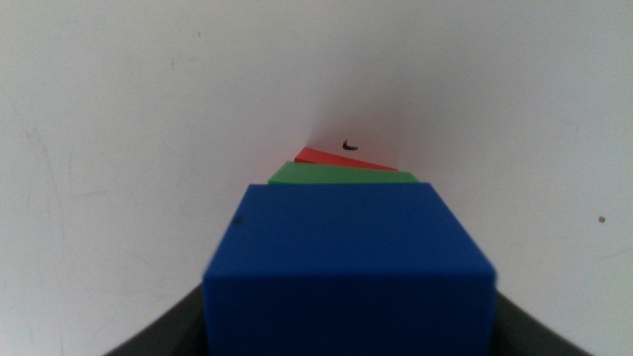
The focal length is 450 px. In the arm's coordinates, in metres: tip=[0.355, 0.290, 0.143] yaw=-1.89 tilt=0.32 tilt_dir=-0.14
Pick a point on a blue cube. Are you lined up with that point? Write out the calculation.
Blue cube: pixel (345, 258)
Spot straight below the gripper: (340, 237)
Gap right in the picture ≈ 0.002 m
Gap up in the picture ≈ 0.020 m, ignoring height (the point only appears below the landing spot because of the viewpoint)
Picture right, in the arm's axes = (cos(yaw), sin(yaw)) = (cos(-1.89), sin(-1.89)) = (-0.314, -0.949)
Picture up, in the arm's axes = (-sin(yaw), cos(yaw)) = (0.949, -0.314)
Move = gap right × picture right + gap up × picture up = 0.002 × (-0.314, -0.949) + 0.020 × (0.949, -0.314) = (0.018, -0.008) m
Target = tip + move = (0.355, 0.290) + (0.018, -0.008) = (0.373, 0.282) m
Distance to move = √(0.018² + (-0.008)²) = 0.01970 m
Lined up (within 0.02 m)? 0.01970 < 0.02, so yes
